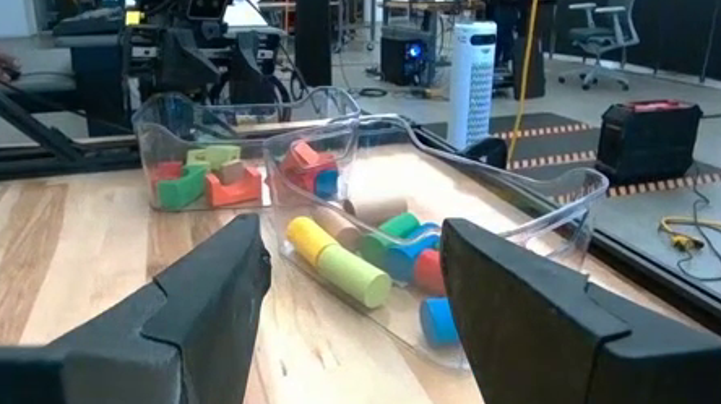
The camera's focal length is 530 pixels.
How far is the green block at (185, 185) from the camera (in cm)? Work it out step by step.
Actual size ≈ 6.0 cm
Edges: (159, 201), (205, 174)
Size in pixels = sqrt((205 - 159)^2 + (201 - 174)^2) = 53 px
Depth = focal length * actual size / size in pixels = 530 * 6.0 / 53 = 60.0 cm
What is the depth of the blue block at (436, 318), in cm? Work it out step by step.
Actual size ≈ 3.2 cm
Edges: (431, 299), (444, 346)
Size in pixels = sqrt((444 - 431)^2 + (346 - 299)^2) = 49 px
Depth = focal length * actual size / size in pixels = 530 * 3.2 / 49 = 34.6 cm
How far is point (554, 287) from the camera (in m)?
0.07
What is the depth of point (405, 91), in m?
5.06
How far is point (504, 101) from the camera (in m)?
4.45
